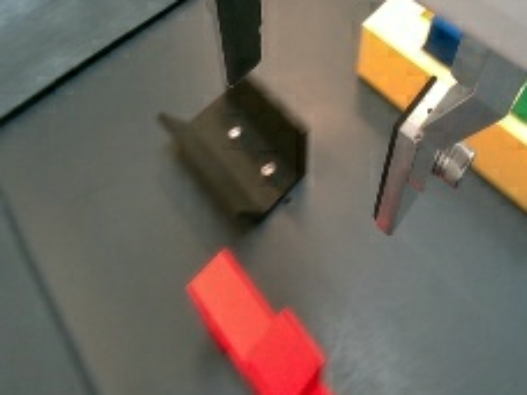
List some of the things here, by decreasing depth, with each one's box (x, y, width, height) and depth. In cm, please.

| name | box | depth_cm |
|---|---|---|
| black metal bracket | [159, 81, 148, 141] | 36.8 |
| red plastic block | [187, 249, 86, 125] | 23.2 |

